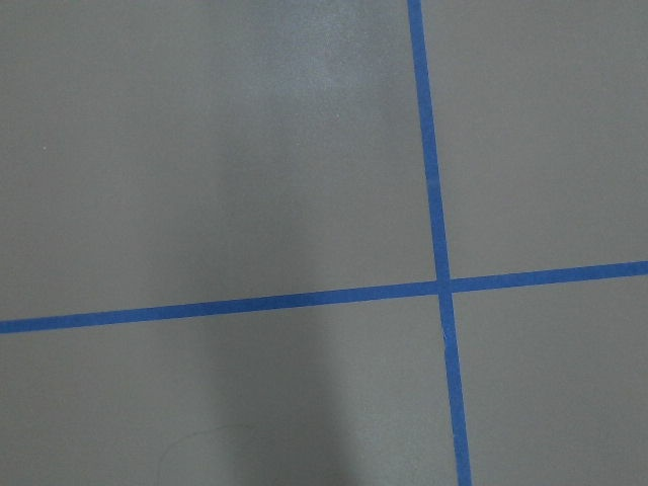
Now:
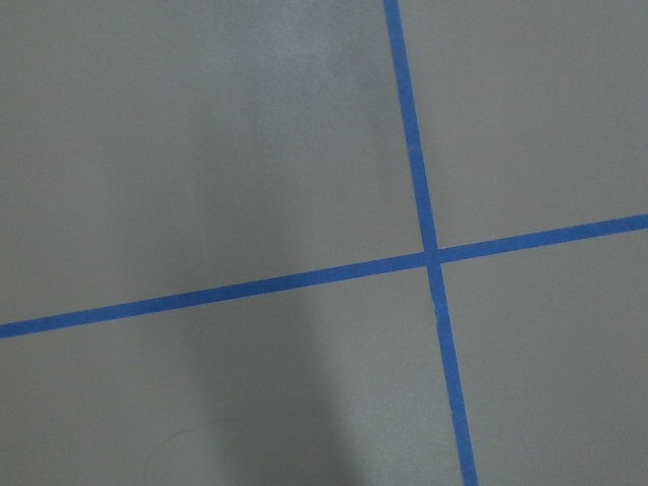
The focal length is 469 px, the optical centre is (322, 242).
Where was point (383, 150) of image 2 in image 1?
[403, 182]
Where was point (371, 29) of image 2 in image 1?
[399, 70]
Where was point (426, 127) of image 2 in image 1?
[446, 163]
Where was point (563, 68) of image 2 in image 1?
[578, 117]
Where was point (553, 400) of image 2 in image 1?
[551, 431]
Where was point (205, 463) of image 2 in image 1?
[214, 467]
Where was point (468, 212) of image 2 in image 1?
[480, 246]
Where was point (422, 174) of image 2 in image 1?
[439, 207]
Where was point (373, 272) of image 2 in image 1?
[386, 296]
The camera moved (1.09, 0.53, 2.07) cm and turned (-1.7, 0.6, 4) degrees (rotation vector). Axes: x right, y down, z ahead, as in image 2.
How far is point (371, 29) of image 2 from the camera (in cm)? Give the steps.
Same point in image 1: (399, 70)
Lens distortion: small
Without the rotation = (399, 70) rotated by (1.7, -0.6, -4) degrees = (382, 49)
Parallax in y = 49 − 29 = 20 px
Pixels from centre = 49 − 242 = -193 px
Depth = (focal length × move down − pixels from centre × move ahead) ÷ parallax = (469 × 0.53 − (-193) × 2.07) ÷ 20 = (248.57 − (-399.51)) ÷ 20 = 648.08 ÷ 20 = 32.4 cm
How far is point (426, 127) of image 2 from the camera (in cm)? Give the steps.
Same point in image 1: (446, 163)
Lens distortion: small
Without the rotation = (446, 163) rotated by (1.7, -0.6, -4) degrees = (435, 141)
Parallax in y = 141 − 127 = 14 px
Pixels from centre = 141 − 242 = -101 px
Depth = (focal length × move down − pixels from centre × move ahead) ÷ parallax = (469 × 0.53 − (-101) × 2.07) ÷ 14 = (248.57 − (-209.07)) ÷ 14 = 457.64 ÷ 14 = 32.7 cm
